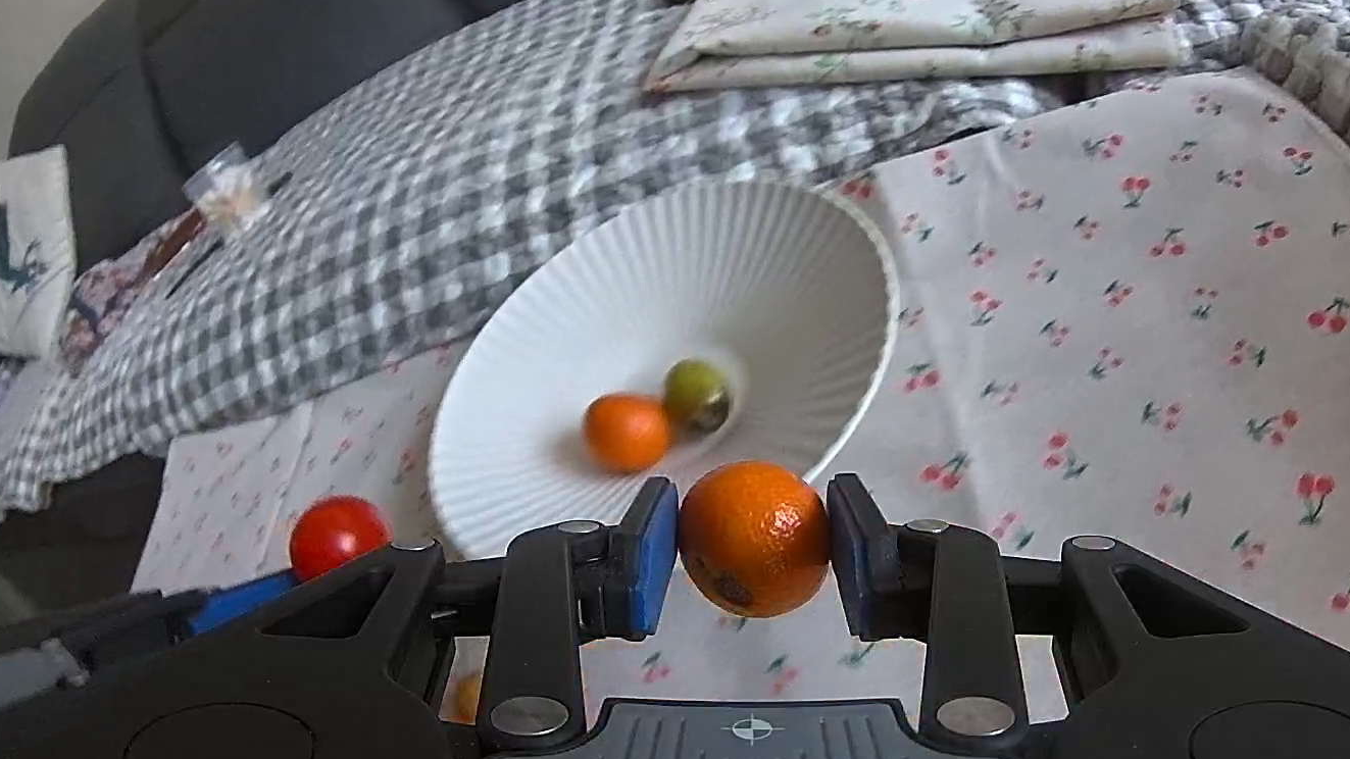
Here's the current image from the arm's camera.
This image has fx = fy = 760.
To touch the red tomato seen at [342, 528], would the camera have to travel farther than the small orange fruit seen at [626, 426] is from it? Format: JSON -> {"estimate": "no"}
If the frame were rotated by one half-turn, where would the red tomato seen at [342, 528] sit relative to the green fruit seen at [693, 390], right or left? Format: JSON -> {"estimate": "right"}
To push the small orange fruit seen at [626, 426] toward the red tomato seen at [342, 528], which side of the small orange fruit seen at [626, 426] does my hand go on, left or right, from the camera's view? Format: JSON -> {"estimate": "right"}
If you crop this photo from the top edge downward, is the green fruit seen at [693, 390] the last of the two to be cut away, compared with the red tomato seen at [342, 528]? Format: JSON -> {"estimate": "no"}
